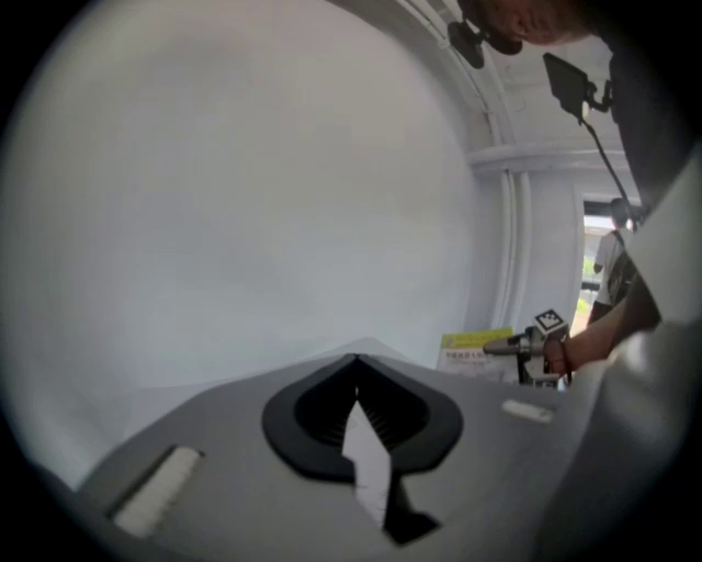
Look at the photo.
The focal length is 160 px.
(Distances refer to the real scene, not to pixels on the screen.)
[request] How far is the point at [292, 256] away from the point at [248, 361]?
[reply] 30.4 cm.
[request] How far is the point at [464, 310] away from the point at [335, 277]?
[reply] 136.9 cm.
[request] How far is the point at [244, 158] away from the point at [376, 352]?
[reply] 65.7 cm.
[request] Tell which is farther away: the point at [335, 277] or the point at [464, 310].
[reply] The point at [464, 310].
